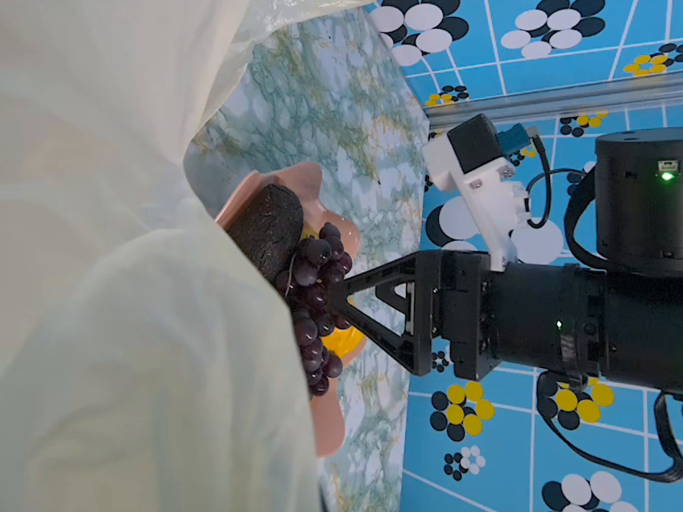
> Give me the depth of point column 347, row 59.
23.7in
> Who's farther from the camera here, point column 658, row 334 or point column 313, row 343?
point column 313, row 343
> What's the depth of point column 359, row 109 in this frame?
25.1in
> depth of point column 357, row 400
25.5in
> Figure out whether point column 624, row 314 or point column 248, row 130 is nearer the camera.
point column 624, row 314
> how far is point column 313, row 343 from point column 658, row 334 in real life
7.9in
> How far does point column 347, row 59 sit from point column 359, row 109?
2.5in
